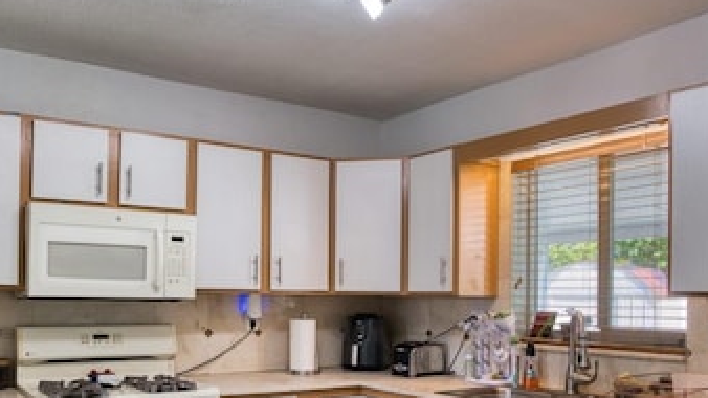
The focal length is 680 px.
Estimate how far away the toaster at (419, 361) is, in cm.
373.6
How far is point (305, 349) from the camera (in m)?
3.72
